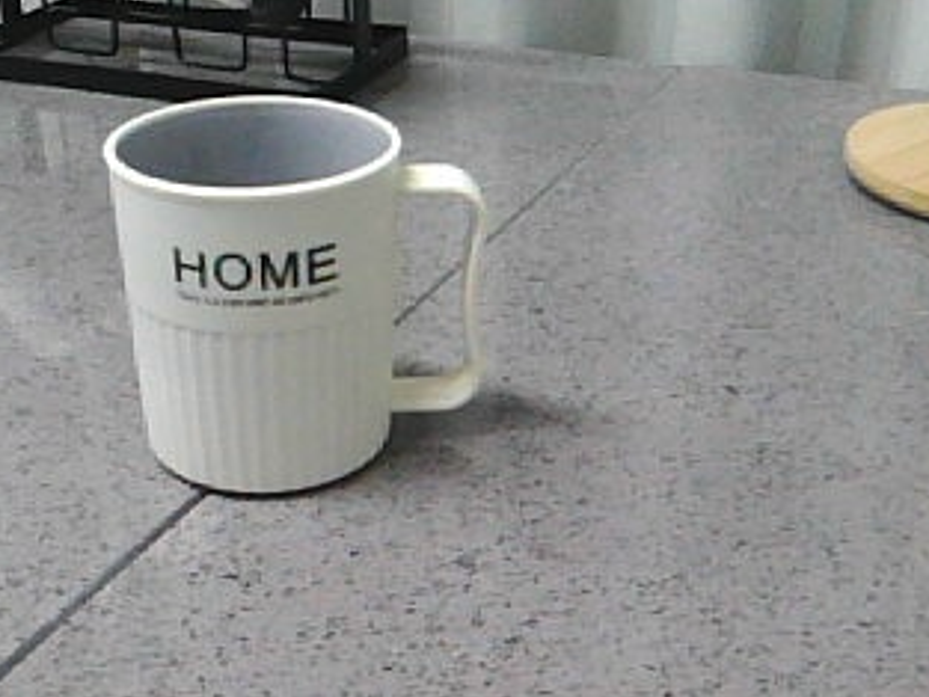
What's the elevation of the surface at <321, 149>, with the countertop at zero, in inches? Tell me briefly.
Measured up from the countertop, the surface at <321, 149> is at 3.3 inches.
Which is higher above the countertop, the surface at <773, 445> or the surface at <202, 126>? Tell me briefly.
Of the surface at <773, 445> and the surface at <202, 126>, the surface at <202, 126> is higher.
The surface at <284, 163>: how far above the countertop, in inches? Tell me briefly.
Relative to the countertop, the height of the surface at <284, 163> is 3.1 inches.
